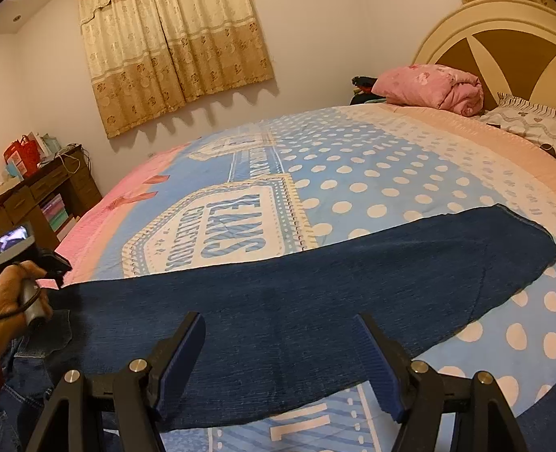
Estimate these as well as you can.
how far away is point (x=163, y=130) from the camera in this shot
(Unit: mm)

1920

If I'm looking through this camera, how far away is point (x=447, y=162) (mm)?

472

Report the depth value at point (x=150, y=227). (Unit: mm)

459

